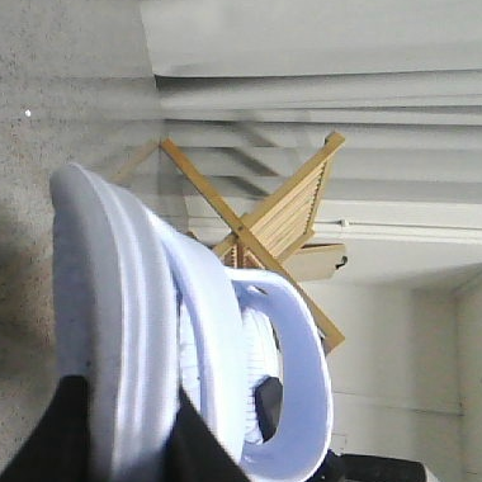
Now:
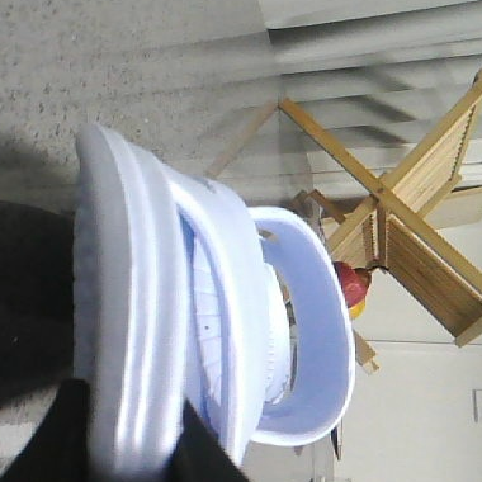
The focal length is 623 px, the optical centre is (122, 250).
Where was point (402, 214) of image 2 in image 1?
[260, 255]
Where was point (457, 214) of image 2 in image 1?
[311, 269]
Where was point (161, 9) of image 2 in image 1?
[55, 24]
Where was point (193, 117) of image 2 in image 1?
[77, 128]
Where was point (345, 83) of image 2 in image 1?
[220, 134]
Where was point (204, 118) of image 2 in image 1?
[88, 133]
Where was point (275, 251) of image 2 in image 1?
hidden
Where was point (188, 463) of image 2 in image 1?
on the gripper
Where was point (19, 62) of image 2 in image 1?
out of view
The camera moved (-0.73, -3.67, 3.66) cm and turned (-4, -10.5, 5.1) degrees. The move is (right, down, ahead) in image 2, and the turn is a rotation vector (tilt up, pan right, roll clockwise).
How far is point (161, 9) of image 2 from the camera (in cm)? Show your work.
Same point in image 1: (55, 24)
Lens distortion: small
Corrected for the turn = (55, 24) rotated by (4, 10.5, -5.1) degrees = (147, -23)
Disparity in y = -23 − 9 = -32 px
Pixels from centre = -23 − 250 = -273 px
Depth = (focal length × move down − pixels from centre × move ahead) ÷ disparity = (623 × (-3.67) − (-273) × 3.66) ÷ (-32) = (-2286.41 − (-999.18)) ÷ (-32) = -1287.23 ÷ (-32) = 40.2 cm
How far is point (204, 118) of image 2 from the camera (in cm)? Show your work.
Same point in image 1: (88, 133)
Lens distortion: small
Corrected for the turn = (88, 133) rotated by (4, 10.5, -5.1) degrees = (190, 85)
Disparity in y = 85 − 118 = -33 px
Pixels from centre = 85 − 250 = -165 px
Depth = (focal length × move down − pixels from centre × move ahead) ÷ disparity = (623 × (-3.67) − (-165) × 3.66) ÷ (-33) = (-2286.41 − (-603.9)) ÷ (-33) = -1682.51 ÷ (-33) = 51.0 cm
